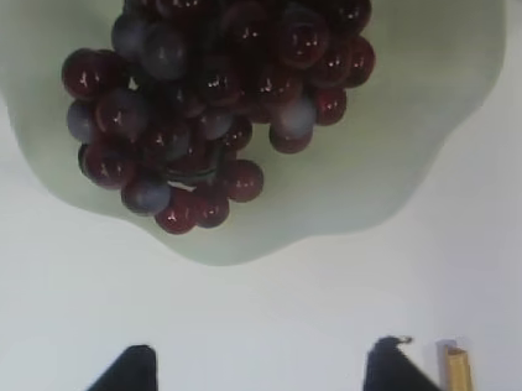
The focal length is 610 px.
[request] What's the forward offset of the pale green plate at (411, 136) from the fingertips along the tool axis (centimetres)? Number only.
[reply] 16.2
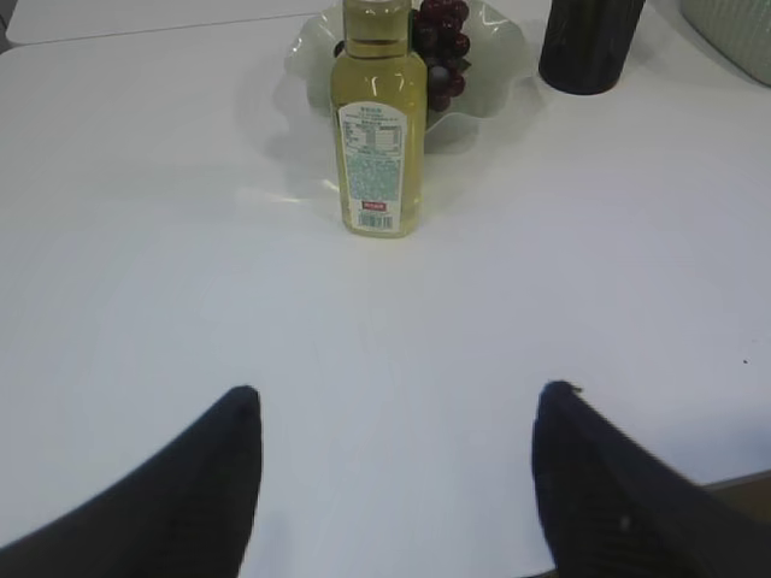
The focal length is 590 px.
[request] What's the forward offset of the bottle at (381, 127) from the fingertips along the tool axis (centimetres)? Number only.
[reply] 28.5
